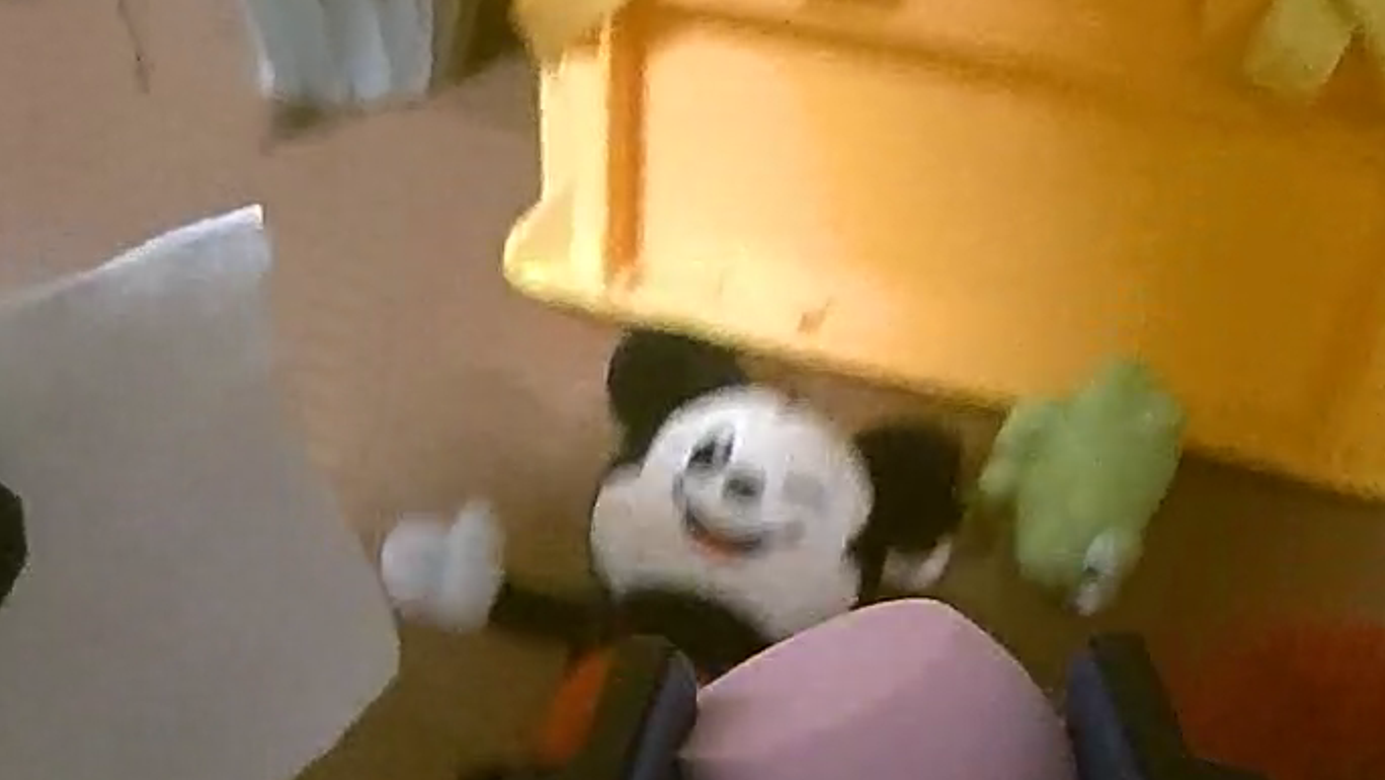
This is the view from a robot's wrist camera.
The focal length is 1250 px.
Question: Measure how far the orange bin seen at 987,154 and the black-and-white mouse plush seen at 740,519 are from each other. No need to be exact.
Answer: approx. 119 millimeters

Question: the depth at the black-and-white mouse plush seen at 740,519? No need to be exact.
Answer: approx. 251 millimeters

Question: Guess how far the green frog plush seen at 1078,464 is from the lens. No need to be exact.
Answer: approx. 291 millimeters

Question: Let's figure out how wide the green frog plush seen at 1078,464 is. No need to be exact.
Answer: approx. 42 millimeters

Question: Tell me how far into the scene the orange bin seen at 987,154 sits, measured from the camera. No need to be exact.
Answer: approx. 316 millimeters

